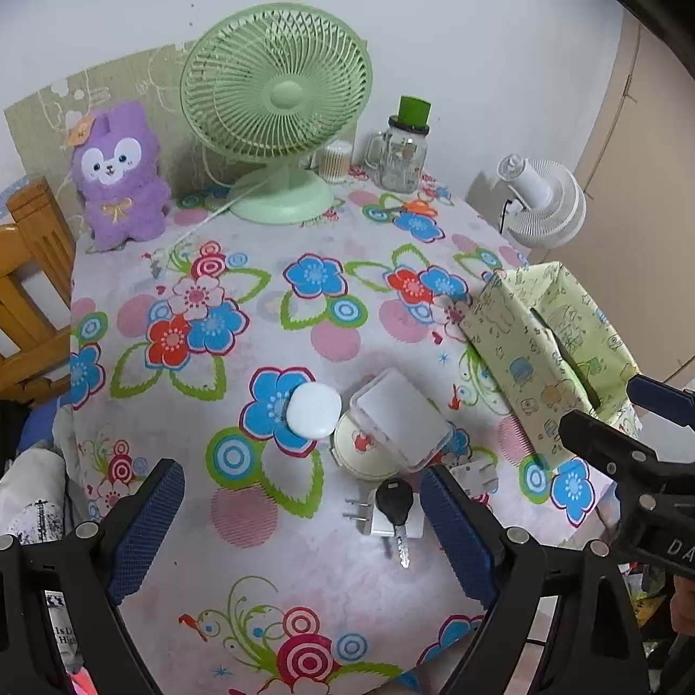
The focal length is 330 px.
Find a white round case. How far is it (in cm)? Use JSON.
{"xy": [314, 410], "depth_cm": 29.0}
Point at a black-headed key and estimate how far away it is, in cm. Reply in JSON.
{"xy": [395, 514], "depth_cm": 23.4}
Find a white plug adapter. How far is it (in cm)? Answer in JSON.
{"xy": [369, 520], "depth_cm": 24.5}
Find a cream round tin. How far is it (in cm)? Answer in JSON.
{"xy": [358, 455], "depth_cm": 28.0}
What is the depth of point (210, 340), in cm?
34.5
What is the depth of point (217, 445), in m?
0.287
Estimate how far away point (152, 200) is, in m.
0.392
